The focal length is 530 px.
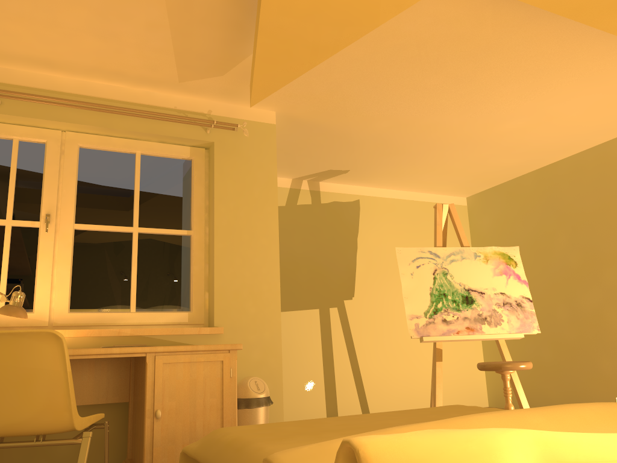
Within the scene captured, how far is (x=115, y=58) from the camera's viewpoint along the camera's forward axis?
316 cm

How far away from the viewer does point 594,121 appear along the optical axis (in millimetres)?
4338

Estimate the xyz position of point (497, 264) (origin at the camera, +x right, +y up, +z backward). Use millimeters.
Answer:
(1509, -267, -4268)

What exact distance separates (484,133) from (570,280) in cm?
171

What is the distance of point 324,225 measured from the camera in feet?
18.1

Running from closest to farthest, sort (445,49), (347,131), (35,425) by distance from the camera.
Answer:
(35,425) < (445,49) < (347,131)

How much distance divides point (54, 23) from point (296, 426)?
2406 millimetres

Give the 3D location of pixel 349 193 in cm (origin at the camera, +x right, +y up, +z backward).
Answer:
(44, 41, -573)

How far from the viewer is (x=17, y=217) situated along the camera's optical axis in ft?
10.5

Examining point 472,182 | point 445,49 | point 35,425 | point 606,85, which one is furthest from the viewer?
point 472,182

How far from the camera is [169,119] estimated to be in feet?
11.3

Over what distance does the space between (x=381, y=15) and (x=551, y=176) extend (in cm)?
357

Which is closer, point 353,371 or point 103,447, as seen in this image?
point 103,447

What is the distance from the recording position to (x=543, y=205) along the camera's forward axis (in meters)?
5.37

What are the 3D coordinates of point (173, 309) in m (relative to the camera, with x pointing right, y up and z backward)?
(-0.88, -0.51, -3.47)

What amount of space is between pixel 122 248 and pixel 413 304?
2.11 meters

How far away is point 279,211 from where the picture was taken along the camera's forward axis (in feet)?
17.5

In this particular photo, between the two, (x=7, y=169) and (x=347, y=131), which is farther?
(x=347, y=131)

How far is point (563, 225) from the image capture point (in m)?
5.15

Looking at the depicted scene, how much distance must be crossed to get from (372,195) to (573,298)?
2.23 meters

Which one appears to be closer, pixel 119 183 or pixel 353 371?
pixel 119 183

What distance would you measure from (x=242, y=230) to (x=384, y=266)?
247cm

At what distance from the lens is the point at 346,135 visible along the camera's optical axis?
4.42 m
